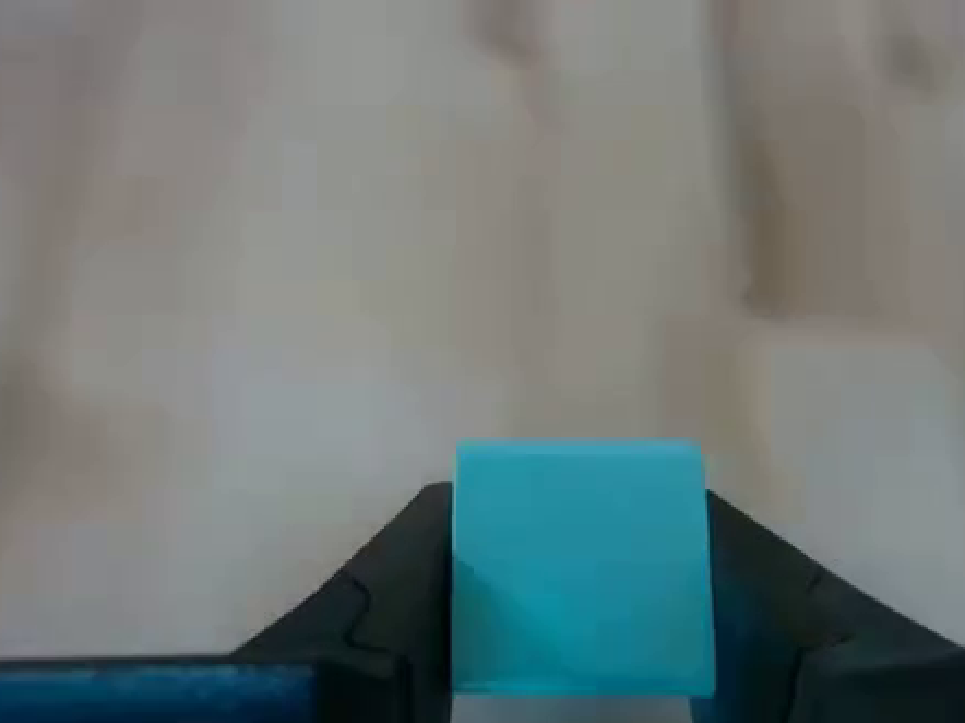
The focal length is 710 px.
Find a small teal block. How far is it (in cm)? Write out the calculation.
Pixel: (581, 520)
Opposite edges: (582, 442), (582, 693)
Apparent size = 693 - 442 = 251 px
Actual size ≈ 3.0 cm
Distance = focal length × actual size / apparent size = 710 × 3.0 / 251 = 8.5 cm
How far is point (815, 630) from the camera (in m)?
0.065
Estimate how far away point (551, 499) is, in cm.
8.8
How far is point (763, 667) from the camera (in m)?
0.070
